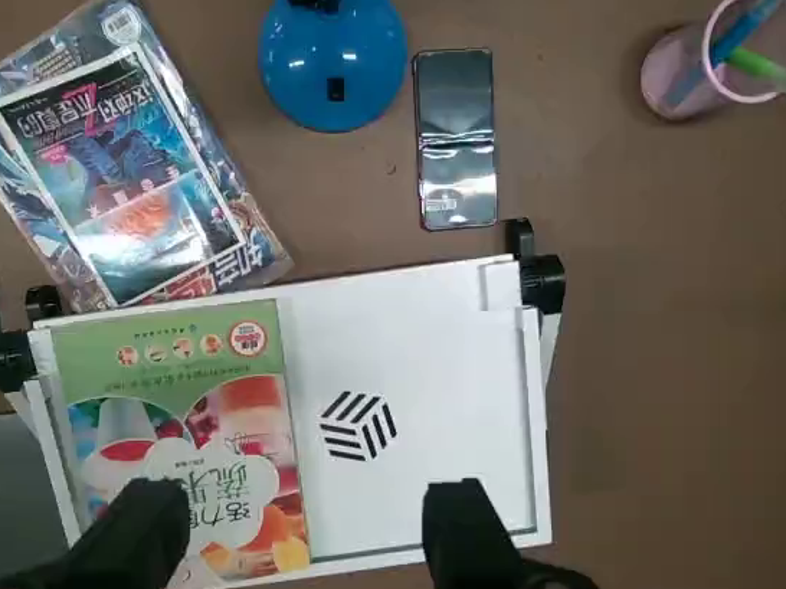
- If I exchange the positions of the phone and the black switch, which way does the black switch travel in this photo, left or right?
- right
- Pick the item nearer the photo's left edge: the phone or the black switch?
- the black switch
